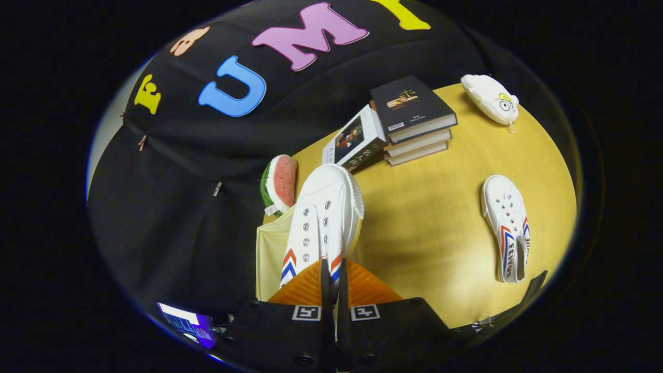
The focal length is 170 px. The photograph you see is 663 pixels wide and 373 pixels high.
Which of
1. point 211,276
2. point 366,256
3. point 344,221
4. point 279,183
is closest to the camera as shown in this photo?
point 344,221

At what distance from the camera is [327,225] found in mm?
148

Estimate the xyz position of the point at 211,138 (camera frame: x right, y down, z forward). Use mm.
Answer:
(-687, -346, 708)

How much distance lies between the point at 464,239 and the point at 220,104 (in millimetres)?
1029

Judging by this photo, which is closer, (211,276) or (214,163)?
(211,276)

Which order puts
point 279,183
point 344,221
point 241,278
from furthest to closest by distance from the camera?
1. point 241,278
2. point 279,183
3. point 344,221

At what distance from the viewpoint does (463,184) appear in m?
0.29

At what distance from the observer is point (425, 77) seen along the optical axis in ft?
1.51

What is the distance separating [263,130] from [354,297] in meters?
0.85

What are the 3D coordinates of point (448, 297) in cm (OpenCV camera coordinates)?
(21.6, 23.0, 20.9)

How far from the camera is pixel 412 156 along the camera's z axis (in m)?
0.39

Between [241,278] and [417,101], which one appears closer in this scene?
[417,101]

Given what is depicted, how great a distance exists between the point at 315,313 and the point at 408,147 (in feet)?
1.30

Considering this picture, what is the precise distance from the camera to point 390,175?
1.406 feet

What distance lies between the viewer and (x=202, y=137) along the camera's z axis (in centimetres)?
68.5

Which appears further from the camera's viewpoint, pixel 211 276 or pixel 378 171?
pixel 211 276

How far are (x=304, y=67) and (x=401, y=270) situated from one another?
2.635 feet

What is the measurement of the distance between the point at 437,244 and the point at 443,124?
11.23 inches

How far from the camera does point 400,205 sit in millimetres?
376

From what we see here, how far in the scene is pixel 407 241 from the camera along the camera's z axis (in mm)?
328

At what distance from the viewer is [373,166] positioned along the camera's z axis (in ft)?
1.57

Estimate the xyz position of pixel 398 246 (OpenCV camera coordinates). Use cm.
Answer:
(13.6, 13.3, 33.7)

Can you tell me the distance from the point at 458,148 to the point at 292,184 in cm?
58.6
